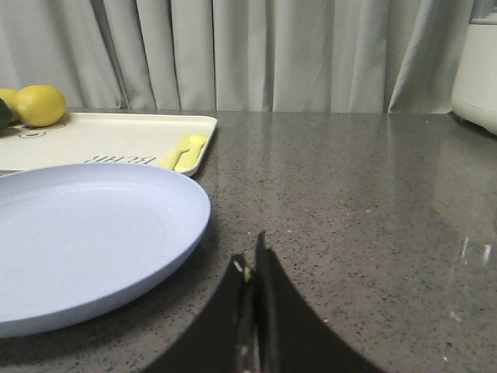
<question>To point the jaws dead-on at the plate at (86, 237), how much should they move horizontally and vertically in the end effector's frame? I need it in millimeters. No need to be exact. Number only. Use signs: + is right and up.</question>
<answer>[-136, -87]</answer>
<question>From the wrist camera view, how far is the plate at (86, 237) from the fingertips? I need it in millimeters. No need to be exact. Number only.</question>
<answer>242</answer>
